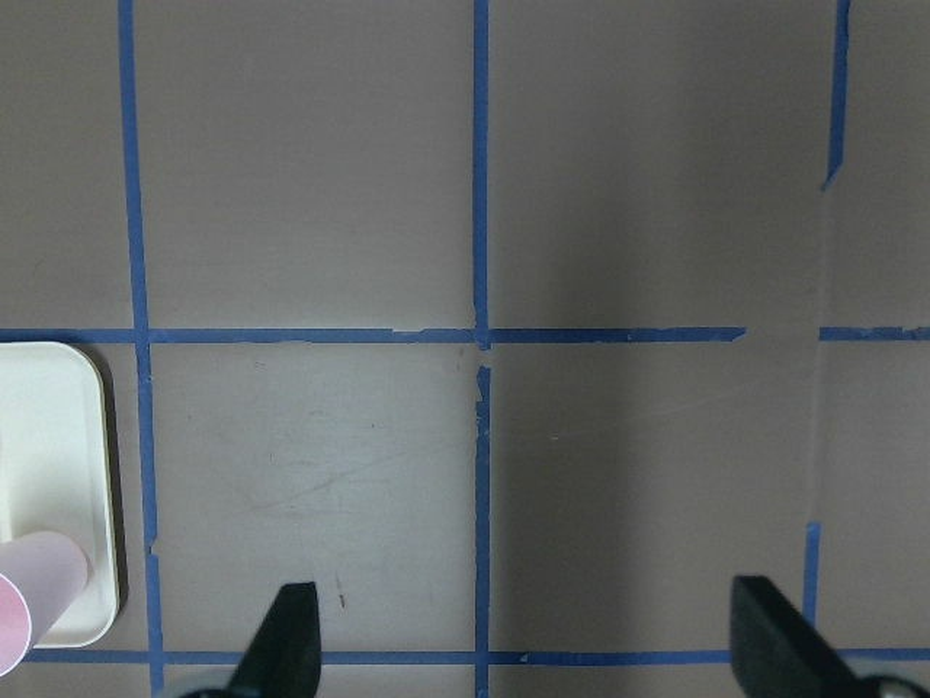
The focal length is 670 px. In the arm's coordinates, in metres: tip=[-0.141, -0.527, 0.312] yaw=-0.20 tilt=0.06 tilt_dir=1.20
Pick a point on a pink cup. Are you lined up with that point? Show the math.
Pink cup: pixel (44, 566)
Where the gripper would land: (486, 407)
Gap right in the image ≈ -0.294 m
Gap up in the image ≈ -0.091 m
Image right, in the arm's axes = (cos(yaw), sin(yaw)) = (cos(-0.20), sin(-0.20)) = (0.980, -0.199)
Image up, in the arm's axes = (-sin(yaw), cos(yaw)) = (0.199, 0.980)
Move = gap right · image right + gap up · image up = -0.294 · (0.980, -0.199) + (-0.091) · (0.199, 0.980) = (-0.306, -0.031) m
New position = tip + move = (-0.141, -0.527) + (-0.306, -0.031) = (-0.447, -0.558) m
Length of the move = √((-0.306)² + (-0.031)²) = 0.308 m
Lined up (within 0.02 m)? 0.308 ≥ 0.02, so no
